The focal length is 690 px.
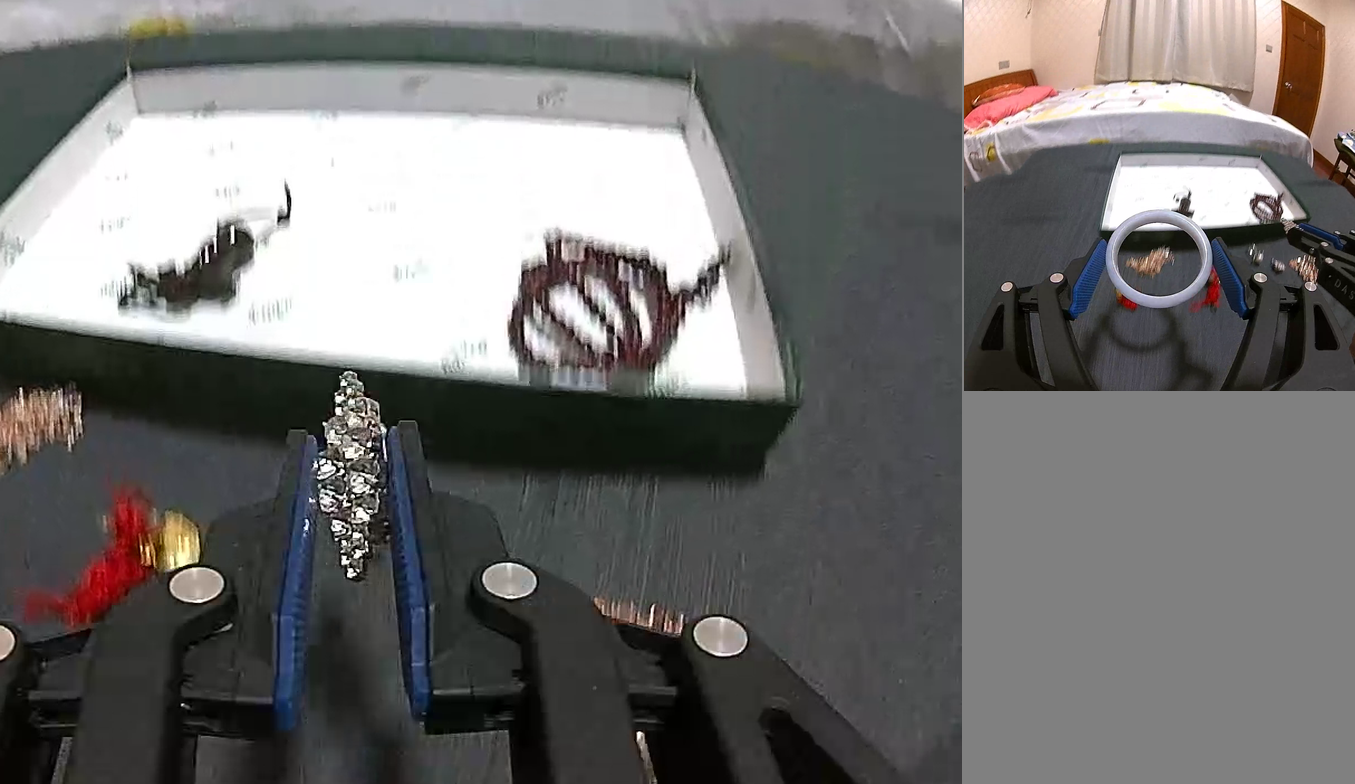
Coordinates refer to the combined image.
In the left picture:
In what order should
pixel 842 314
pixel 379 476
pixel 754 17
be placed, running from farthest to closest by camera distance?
pixel 754 17
pixel 842 314
pixel 379 476

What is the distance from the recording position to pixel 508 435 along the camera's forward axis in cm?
21.5

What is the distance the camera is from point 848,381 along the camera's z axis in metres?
0.239

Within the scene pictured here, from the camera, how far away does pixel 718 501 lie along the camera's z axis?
0.209 meters

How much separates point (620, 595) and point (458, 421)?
73 millimetres

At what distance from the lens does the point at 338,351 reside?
243mm

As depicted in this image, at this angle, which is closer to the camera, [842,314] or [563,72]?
[842,314]

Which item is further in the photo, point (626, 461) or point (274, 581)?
point (626, 461)

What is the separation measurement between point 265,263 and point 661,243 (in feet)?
0.554

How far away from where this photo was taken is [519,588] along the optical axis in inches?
3.24

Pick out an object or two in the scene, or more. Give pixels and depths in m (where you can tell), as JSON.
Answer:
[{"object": "dark bracelet", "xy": [200, 265]}, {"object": "crystal brooch", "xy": [353, 483], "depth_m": 0.125}, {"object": "maroon bead strand", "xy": [590, 310]}]

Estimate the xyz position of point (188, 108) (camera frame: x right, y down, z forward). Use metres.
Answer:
(-0.168, -0.164, 0.349)

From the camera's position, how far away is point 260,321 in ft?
0.821

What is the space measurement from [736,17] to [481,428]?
0.436m

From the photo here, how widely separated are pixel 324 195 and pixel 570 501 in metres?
0.183

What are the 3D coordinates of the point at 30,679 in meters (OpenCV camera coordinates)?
(-0.048, 0.035, 0.060)

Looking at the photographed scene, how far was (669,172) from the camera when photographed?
12.47 inches

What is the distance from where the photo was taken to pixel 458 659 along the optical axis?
0.075 m
